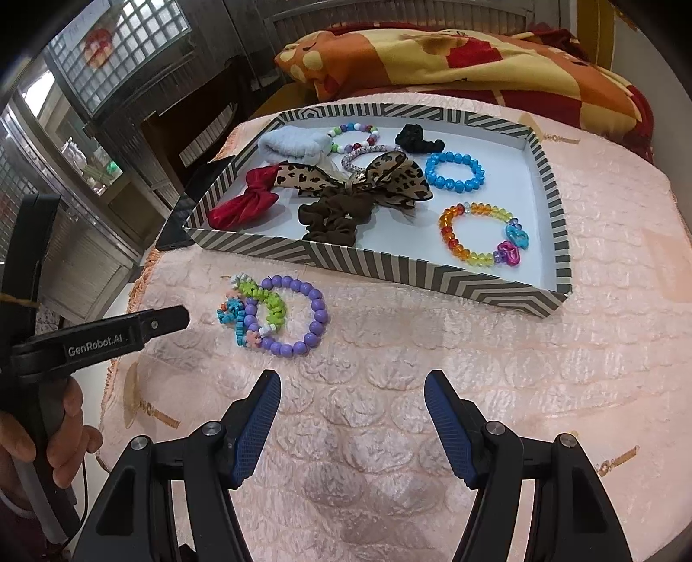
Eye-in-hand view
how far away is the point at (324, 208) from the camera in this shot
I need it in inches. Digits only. 7.8
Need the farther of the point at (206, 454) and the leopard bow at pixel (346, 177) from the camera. leopard bow at pixel (346, 177)
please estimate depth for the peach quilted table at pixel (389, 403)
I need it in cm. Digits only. 15.5
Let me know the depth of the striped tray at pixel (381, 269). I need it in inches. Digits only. 6.8
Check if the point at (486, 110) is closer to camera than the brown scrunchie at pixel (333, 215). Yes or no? No.
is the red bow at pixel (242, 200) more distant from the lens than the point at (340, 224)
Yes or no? Yes.
